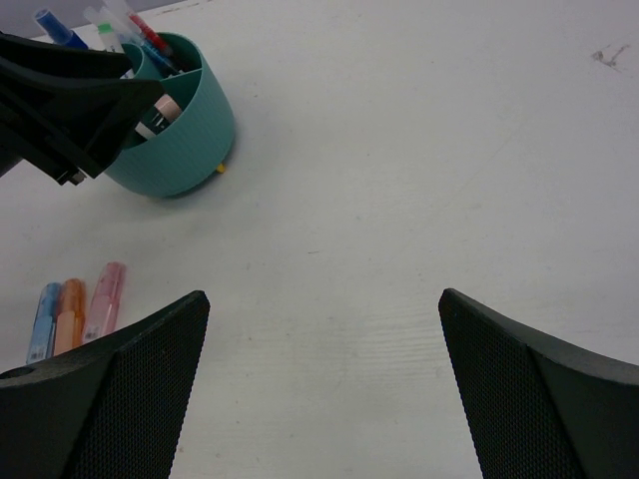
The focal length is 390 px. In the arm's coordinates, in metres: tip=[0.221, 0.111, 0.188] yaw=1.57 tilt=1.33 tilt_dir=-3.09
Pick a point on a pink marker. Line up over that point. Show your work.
Pink marker: pixel (105, 303)
Going straight down, the gripper lands at: (376, 364)
Offset right in the picture ≈ -0.250 m
Offset up in the picture ≈ 0.059 m
Picture right, in the arm's axes = (cos(yaw), sin(yaw)) = (cos(1.57), sin(1.57)) = (0.001, 1.000)
Picture up, in the arm's axes = (-sin(yaw), cos(yaw)) = (-1.000, 0.001)
Move = offset right · picture right + offset up · picture up = -0.250 · (0.001, 1.000) + 0.059 · (-1.000, 0.001) = (-0.059, -0.250) m
New position = tip + move = (0.221, 0.111) + (-0.059, -0.250) = (0.162, -0.139) m
Length of the move = √((-0.059)² + (-0.250)²) = 0.257 m
Lined up already (within 0.02 m)? 0.257 ≥ 0.02, so no
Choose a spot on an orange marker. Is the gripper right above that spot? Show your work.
Orange marker: pixel (70, 326)
Going straight down, the gripper lands at: (376, 364)
Offset right in the picture ≈ -0.282 m
Offset up in the picture ≈ 0.039 m
Picture right, in the arm's axes = (cos(yaw), sin(yaw)) = (cos(1.57), sin(1.57)) = (0.001, 1.000)
Picture up, in the arm's axes = (-sin(yaw), cos(yaw)) = (-1.000, 0.001)
Move = offset right · picture right + offset up · picture up = -0.282 · (0.001, 1.000) + 0.039 · (-1.000, 0.001) = (-0.039, -0.282) m
New position = tip + move = (0.221, 0.111) + (-0.039, -0.282) = (0.182, -0.171) m
Length of the move = √((-0.039)² + (-0.282)²) = 0.285 m
Lined up (within 0.02 m)? 0.285 ≥ 0.02, so no
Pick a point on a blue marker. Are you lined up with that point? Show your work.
Blue marker: pixel (65, 37)
Going straight down, the gripper lands at: (376, 364)
Offset right in the picture ≈ -0.240 m
Offset up in the picture ≈ 0.260 m
Picture right, in the arm's axes = (cos(yaw), sin(yaw)) = (cos(1.57), sin(1.57)) = (0.001, 1.000)
Picture up, in the arm's axes = (-sin(yaw), cos(yaw)) = (-1.000, 0.001)
Move = offset right · picture right + offset up · picture up = -0.240 · (0.001, 1.000) + 0.260 · (-1.000, 0.001) = (-0.260, -0.240) m
New position = tip + move = (0.221, 0.111) + (-0.260, -0.240) = (-0.039, -0.129) m
Length of the move = √((-0.260)² + (-0.240)²) = 0.354 m
Lined up (within 0.02 m)? 0.354 ≥ 0.02, so no
